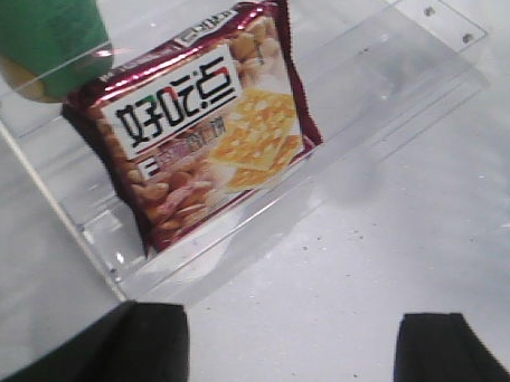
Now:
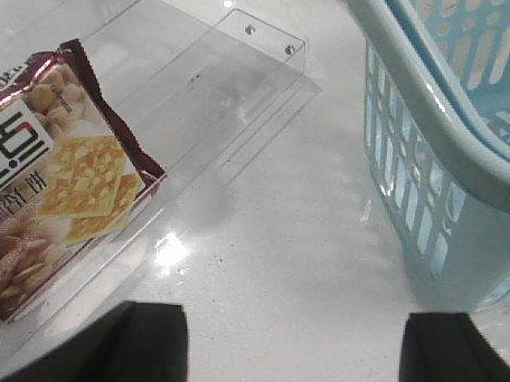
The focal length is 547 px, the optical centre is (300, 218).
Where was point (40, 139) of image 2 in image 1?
[232, 86]
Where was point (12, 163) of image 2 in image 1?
[204, 104]
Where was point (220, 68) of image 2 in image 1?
[388, 46]
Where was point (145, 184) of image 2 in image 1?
[304, 148]
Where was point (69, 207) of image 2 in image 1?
[238, 156]
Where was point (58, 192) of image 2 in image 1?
[232, 140]
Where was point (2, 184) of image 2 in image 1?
[191, 122]
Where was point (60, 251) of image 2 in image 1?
[219, 196]
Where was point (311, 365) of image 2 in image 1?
hidden
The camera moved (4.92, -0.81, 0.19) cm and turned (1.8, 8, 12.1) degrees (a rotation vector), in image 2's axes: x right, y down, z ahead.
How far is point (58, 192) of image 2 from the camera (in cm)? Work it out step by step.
Match in image 1: (232, 140)
Lens distortion: small
Without the rotation = (232, 140) rotated by (-1.8, -8, -12.1) degrees = (140, 180)
Parallax in x = 140 - 58 = 82 px
Pixels from centre = 140 - 300 = -160 px
Depth = (focal length * move right - pixels from centre * move ahead) / parallax = (547 * 4.92 - (-160) * 0.19) / 82 = (2691.24 - (-30.4)) / 82 = 2721.64 / 82 = 33.2 cm
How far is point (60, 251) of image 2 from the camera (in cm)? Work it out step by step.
Match in image 1: (219, 196)
Lens distortion: small
Without the rotation = (219, 196) rotated by (-1.8, -8, -12.1) degrees = (138, 239)
Parallax in x = 138 - 60 = 78 px
Pixels from centre = 138 - 300 = -162 px
Depth = (focal length * move right - pixels from centre * move ahead) / parallax = (547 * 4.92 - (-162) * 0.19) / 78 = (2691.24 - (-30.78)) / 78 = 2722.02 / 78 = 34.9 cm
